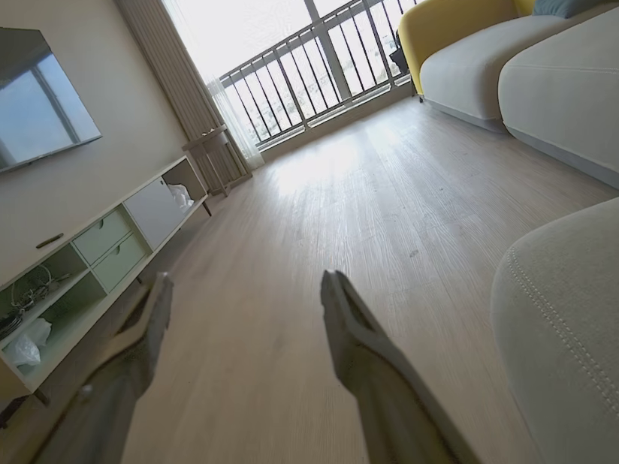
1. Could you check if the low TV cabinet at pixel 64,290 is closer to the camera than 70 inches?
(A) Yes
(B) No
(A) Yes
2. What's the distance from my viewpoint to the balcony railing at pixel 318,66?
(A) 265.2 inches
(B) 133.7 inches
(B) 133.7 inches
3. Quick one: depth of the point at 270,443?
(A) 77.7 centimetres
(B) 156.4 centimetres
(A) 77.7 centimetres
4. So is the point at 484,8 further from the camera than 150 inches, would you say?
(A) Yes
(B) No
(B) No
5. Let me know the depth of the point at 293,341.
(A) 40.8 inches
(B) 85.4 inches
(A) 40.8 inches
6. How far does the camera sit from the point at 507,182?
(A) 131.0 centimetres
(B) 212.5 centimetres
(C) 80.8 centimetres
(A) 131.0 centimetres
